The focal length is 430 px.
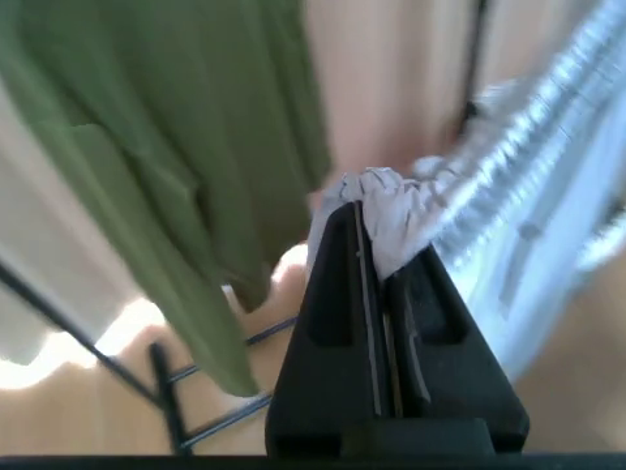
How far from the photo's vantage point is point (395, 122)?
99.4cm

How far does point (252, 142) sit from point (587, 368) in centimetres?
93.9

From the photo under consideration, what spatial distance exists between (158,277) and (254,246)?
189 millimetres

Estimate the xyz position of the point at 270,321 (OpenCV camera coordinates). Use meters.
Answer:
(-0.112, 0.237, 1.162)

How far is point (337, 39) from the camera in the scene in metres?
0.802

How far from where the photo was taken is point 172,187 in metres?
0.401

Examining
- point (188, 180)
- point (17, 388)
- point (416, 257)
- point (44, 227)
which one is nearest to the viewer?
point (416, 257)

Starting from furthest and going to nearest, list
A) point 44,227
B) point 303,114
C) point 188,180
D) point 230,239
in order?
point 44,227 > point 303,114 > point 230,239 > point 188,180

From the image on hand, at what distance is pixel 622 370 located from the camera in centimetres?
94.9

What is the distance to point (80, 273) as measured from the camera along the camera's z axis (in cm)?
95.2

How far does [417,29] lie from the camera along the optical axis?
847 mm

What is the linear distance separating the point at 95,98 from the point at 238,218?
250 millimetres

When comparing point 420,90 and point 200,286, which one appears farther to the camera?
point 420,90

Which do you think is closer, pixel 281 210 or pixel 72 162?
pixel 72 162

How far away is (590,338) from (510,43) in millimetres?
744

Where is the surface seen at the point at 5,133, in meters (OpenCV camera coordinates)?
(-0.491, -0.162, 0.702)

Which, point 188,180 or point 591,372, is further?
point 591,372

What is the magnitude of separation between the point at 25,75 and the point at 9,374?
1094 mm

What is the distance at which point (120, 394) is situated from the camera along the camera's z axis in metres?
1.086

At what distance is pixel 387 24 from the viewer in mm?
814

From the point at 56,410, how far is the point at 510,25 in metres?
1.421

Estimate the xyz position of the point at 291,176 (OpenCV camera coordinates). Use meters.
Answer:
(-0.033, -0.095, 0.695)

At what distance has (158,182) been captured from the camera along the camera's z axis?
1.278 ft
